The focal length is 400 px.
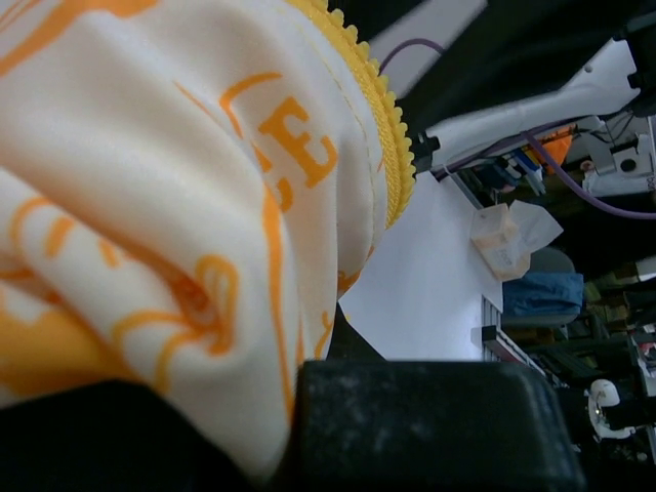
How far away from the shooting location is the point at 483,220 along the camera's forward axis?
865 millimetres

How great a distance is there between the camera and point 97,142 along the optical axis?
0.182 ft

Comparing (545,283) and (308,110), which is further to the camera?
(545,283)

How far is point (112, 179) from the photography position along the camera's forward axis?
0.05 meters

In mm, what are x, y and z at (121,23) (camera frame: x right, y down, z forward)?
(-32, -34, 61)

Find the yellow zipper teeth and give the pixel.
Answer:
(388, 144)

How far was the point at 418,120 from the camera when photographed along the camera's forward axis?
11.2 cm

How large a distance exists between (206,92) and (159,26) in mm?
12

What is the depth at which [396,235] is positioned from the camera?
634mm

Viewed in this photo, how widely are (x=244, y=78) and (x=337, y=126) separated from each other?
0.02 m

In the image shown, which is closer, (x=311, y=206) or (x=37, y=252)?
(x=37, y=252)

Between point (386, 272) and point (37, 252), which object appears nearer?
point (37, 252)

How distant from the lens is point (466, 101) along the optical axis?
0.406 feet

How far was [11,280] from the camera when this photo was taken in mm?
51

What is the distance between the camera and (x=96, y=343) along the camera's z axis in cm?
5.1

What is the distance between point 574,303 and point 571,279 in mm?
94

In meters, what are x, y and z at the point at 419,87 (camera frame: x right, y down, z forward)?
(0.024, -0.044, 0.110)

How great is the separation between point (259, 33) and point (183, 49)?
1.3 cm
